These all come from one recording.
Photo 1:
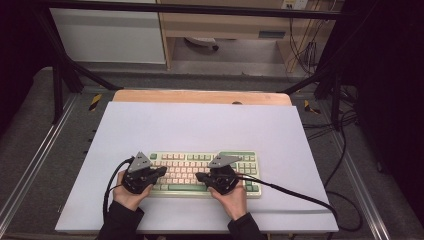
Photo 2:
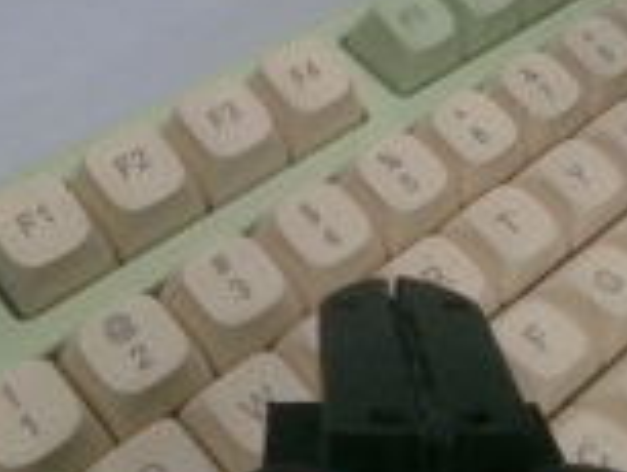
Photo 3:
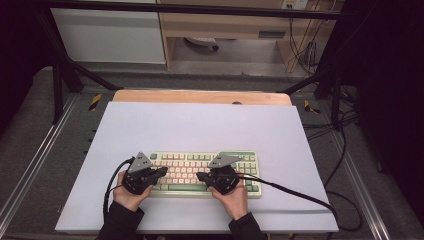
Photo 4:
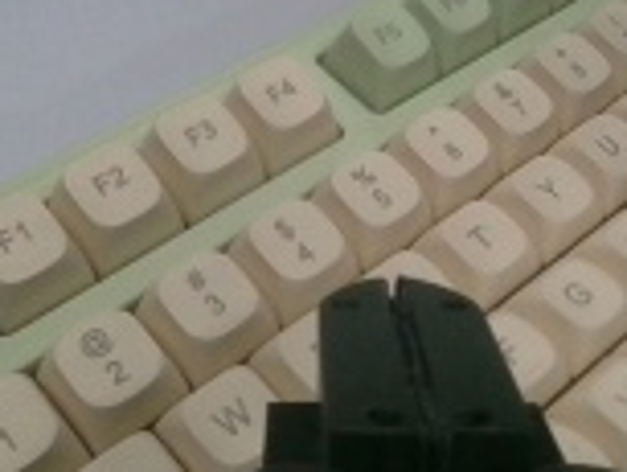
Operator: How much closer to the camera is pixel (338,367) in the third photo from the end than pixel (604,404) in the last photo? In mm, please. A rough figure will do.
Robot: 60
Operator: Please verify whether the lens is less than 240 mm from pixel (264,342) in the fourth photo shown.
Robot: Yes
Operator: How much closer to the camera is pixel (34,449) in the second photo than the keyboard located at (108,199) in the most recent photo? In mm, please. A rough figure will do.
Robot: 30
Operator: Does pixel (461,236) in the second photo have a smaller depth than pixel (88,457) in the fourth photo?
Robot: No
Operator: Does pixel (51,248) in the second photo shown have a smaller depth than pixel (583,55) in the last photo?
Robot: Yes
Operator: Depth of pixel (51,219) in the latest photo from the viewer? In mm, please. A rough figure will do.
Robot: 147
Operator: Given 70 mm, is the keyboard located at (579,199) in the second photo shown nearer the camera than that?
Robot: No
